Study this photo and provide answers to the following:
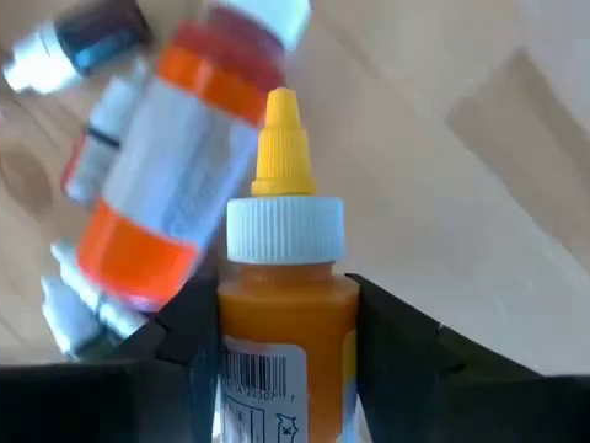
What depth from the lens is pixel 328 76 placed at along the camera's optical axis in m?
0.130

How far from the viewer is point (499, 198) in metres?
0.133

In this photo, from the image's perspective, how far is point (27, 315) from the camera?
5.52 inches

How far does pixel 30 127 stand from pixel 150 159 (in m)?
0.067

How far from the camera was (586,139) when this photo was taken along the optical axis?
0.131 m

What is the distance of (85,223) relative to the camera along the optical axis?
13.6 centimetres

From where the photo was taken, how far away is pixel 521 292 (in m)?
0.136

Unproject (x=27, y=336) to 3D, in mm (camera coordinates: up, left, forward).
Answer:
(-44, 101, 141)

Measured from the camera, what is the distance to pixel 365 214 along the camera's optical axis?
0.440 feet

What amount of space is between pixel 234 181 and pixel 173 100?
26 mm

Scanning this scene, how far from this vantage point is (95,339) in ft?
0.409

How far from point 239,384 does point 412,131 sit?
0.308 feet

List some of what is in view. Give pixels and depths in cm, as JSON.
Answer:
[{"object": "larger orange bottle", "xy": [171, 172], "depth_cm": 10.1}, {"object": "yellow-capped orange bottle", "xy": [282, 321], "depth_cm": 7.8}]

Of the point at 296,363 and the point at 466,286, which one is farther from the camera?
the point at 466,286

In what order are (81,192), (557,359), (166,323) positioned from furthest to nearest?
(557,359)
(81,192)
(166,323)

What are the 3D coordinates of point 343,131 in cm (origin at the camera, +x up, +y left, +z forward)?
(2.9, -1.5, 13.2)

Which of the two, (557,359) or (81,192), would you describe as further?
(557,359)

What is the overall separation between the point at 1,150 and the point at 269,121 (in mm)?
109
